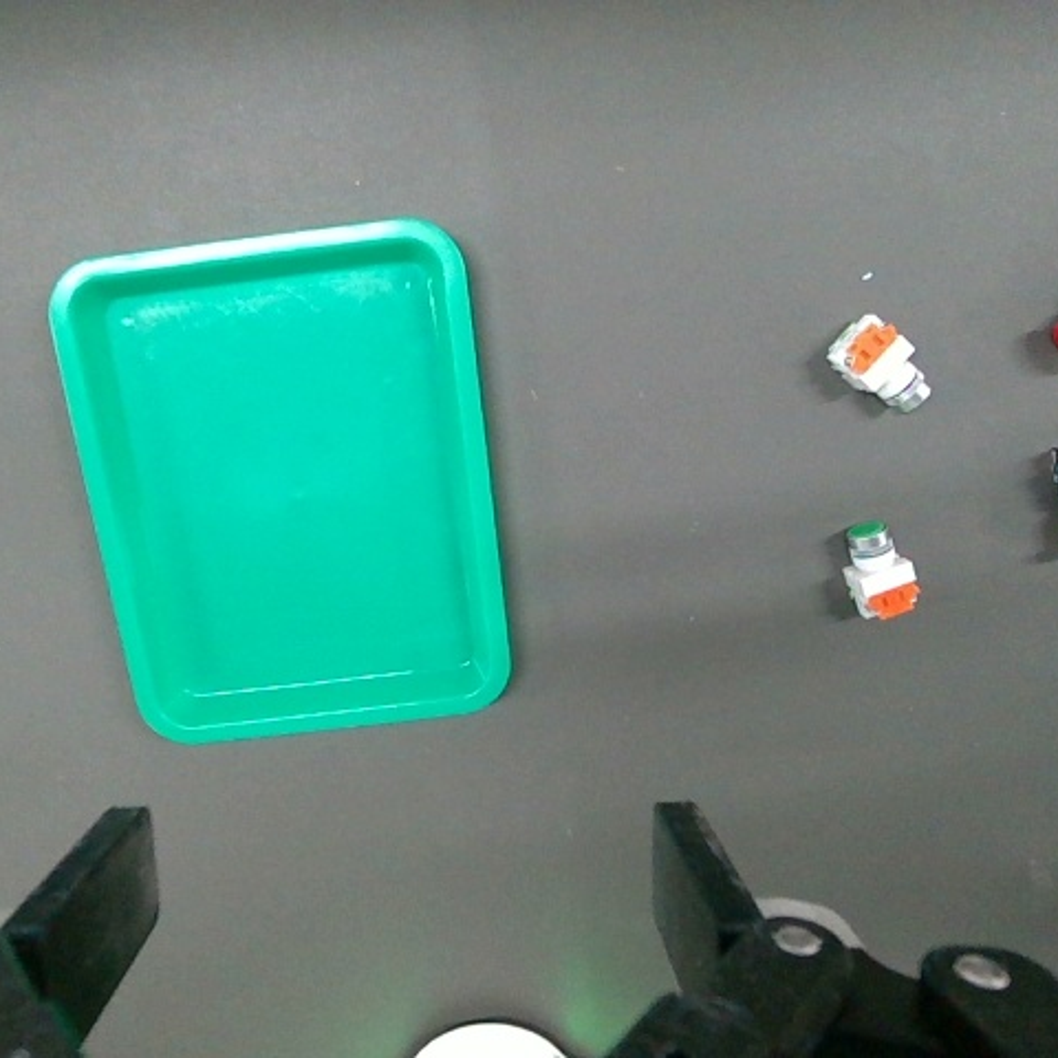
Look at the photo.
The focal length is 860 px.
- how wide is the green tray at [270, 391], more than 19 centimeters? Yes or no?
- yes
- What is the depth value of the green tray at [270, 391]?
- 57.0 centimeters
